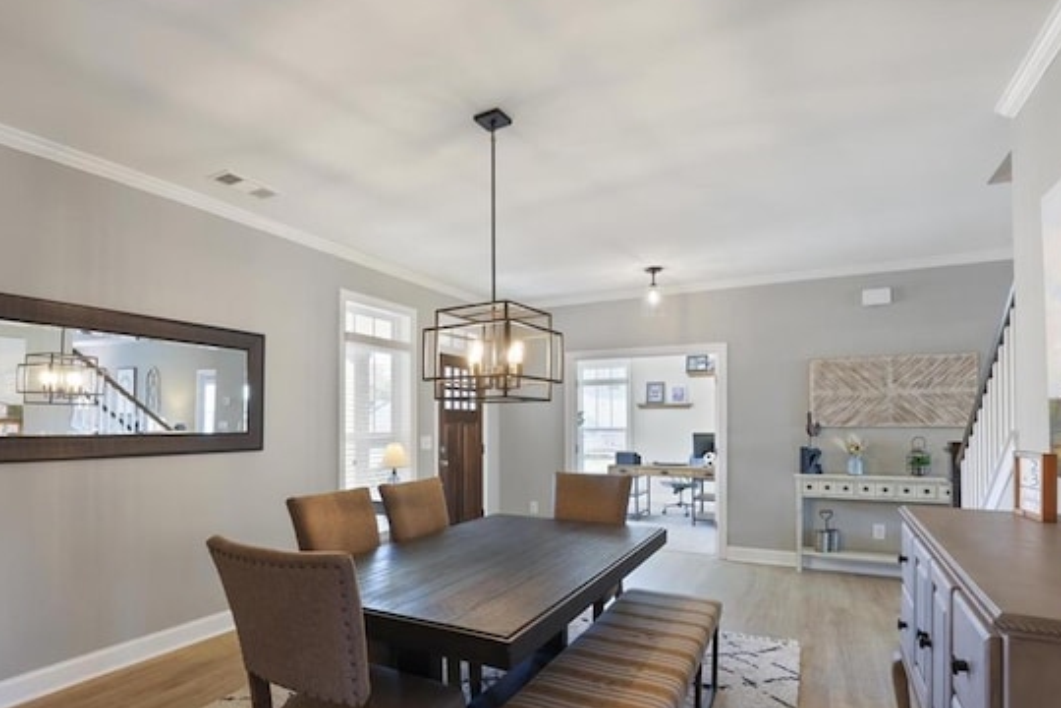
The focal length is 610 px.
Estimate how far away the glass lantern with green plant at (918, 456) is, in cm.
501.2
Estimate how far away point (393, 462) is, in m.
4.84
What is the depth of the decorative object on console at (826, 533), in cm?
525.4
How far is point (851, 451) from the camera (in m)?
5.22
